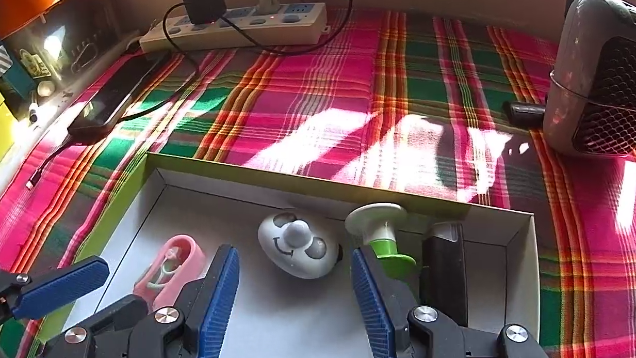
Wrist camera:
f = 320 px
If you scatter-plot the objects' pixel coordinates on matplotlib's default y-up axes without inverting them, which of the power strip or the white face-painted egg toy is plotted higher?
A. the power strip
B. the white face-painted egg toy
B

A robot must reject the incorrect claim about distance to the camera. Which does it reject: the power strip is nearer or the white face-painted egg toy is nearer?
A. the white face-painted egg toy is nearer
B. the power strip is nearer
B

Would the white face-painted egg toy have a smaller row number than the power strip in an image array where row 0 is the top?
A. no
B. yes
A

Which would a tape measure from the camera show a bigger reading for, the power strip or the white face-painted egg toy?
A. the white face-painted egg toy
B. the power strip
B

